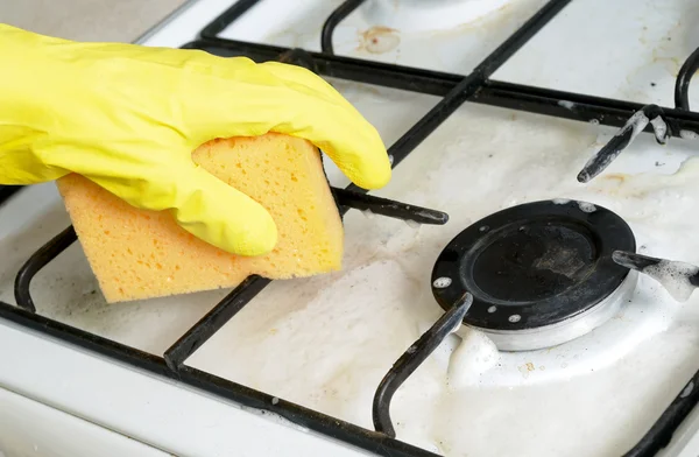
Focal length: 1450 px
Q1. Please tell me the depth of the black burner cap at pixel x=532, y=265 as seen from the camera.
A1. 642 mm from the camera.

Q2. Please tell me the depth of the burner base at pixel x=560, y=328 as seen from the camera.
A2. 611 mm from the camera.

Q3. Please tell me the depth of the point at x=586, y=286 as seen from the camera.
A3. 619 mm from the camera.

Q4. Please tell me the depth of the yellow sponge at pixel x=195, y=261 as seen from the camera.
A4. 698 mm from the camera.

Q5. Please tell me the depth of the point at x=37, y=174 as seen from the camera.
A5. 692 mm from the camera.

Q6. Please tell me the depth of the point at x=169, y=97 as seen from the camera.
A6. 662 mm from the camera.

